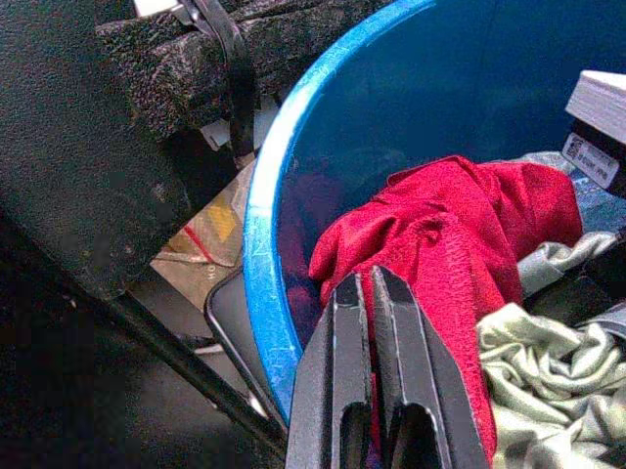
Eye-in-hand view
<question>Who is nearer to the camera, pixel (143,182) or pixel (490,415)?</question>
<answer>pixel (490,415)</answer>
<question>Depth estimate for pixel (386,234), please. Answer in cm. Roughly is fine.</question>
<answer>approximately 15 centimetres</answer>
<question>what depth is pixel (310,374) at
Answer in cm. Roughly is fine.</question>
<answer>approximately 8 centimetres</answer>
